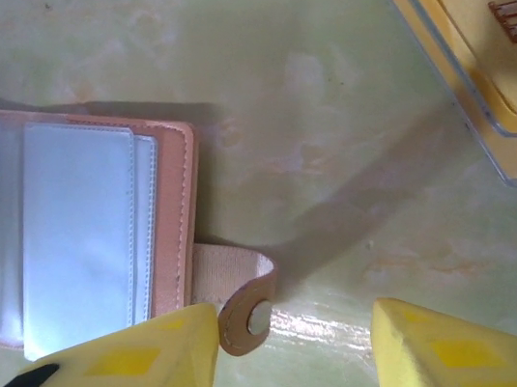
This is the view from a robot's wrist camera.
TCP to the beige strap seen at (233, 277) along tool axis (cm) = 3.3
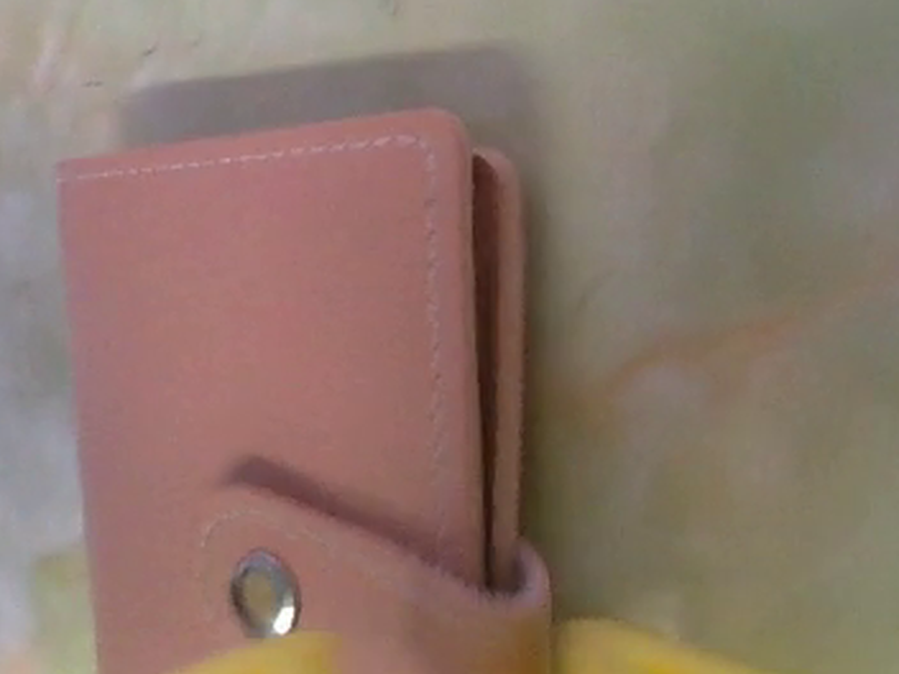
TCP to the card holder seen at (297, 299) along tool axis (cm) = 3.2
